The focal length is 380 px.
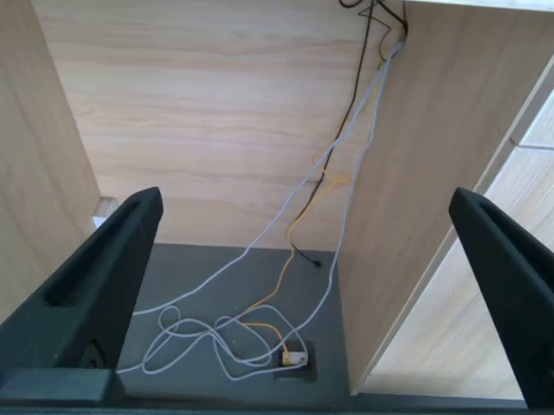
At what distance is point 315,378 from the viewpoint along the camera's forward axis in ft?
3.127

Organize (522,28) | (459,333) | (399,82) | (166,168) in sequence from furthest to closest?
(166,168) → (399,82) → (459,333) → (522,28)

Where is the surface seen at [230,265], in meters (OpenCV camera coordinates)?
(-0.138, 0.174, 1.140)

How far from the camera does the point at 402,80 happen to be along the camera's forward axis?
0.711 m

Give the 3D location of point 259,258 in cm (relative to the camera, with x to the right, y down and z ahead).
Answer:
(-5.4, 15.7, 115.7)

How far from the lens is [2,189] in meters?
0.694

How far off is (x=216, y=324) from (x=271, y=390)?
0.221 metres

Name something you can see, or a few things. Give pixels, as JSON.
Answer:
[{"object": "cables", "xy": [257, 334]}]

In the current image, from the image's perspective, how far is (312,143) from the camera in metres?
0.918

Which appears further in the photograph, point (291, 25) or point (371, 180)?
point (371, 180)

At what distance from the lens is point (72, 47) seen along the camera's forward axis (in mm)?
783

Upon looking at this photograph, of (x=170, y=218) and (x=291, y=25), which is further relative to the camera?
(x=170, y=218)

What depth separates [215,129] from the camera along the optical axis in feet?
2.963

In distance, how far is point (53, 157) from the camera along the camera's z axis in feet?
2.726

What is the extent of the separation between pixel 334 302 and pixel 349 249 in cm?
16.6

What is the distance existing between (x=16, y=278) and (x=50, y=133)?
0.301 m

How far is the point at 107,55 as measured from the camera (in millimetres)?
791

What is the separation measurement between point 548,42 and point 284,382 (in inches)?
33.97
